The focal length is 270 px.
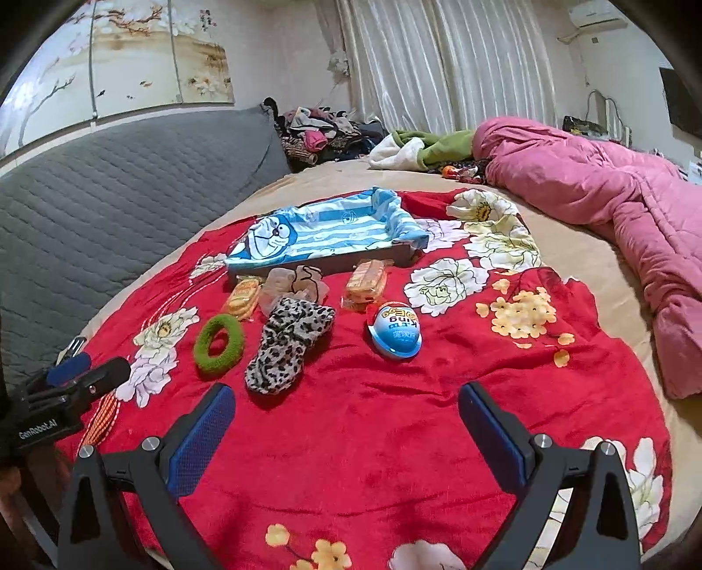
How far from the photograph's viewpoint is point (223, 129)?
111.0 centimetres

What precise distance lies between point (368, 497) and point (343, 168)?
1.52 meters

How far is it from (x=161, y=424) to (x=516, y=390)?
13.61 inches

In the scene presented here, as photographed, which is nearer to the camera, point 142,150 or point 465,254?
point 465,254

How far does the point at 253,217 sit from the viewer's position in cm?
77.7

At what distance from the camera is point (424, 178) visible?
2.906 ft

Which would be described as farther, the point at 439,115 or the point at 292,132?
the point at 439,115

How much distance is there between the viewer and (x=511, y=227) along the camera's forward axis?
397 millimetres

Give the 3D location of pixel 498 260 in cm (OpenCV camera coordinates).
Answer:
(20.9, -6.4, 33.3)

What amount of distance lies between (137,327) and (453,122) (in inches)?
113.50

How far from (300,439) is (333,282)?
0.24 metres

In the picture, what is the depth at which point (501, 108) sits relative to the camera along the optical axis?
6.101 ft

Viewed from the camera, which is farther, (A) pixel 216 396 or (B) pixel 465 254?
(B) pixel 465 254

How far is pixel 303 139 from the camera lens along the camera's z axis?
1.72 metres

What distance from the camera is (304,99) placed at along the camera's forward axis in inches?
85.00

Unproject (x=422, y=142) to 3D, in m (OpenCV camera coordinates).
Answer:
(0.342, -0.760, 1.050)

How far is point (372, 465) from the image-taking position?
0.543 feet

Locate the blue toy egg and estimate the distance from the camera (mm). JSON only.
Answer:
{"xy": [396, 331], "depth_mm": 233}
